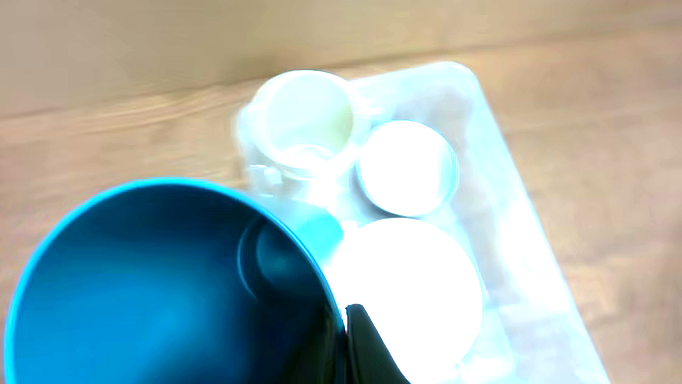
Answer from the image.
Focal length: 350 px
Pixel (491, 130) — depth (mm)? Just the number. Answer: 390
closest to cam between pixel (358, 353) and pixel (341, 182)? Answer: pixel (358, 353)
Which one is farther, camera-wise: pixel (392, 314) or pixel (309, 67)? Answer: pixel (309, 67)
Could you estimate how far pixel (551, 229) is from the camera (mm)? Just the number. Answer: 503
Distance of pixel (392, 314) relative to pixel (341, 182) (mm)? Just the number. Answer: 187
